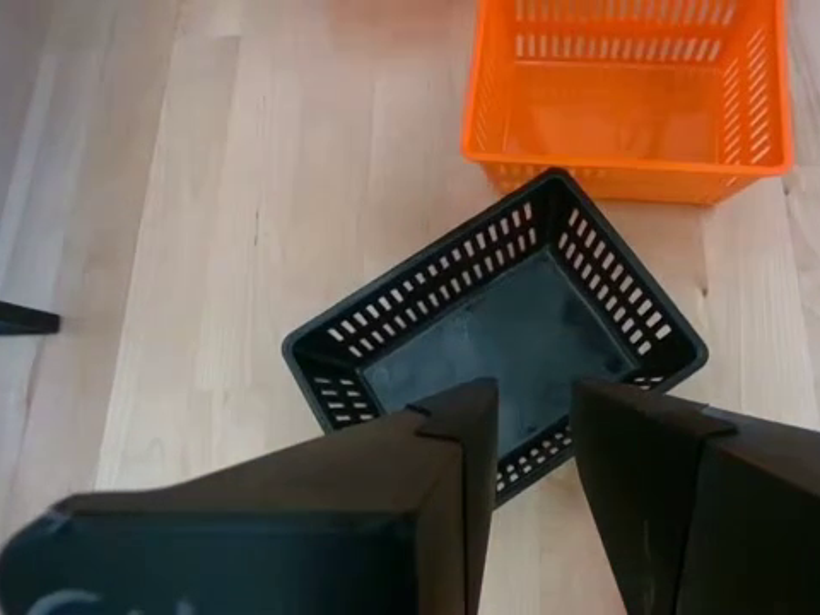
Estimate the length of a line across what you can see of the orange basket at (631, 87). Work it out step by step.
Physical size ≈ 15.5 cm
Edges: (467, 101), (788, 101)
Size in pixels = 788 - 467 = 321 px
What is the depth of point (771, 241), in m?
0.304
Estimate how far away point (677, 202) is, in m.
0.312
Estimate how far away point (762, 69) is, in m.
0.285
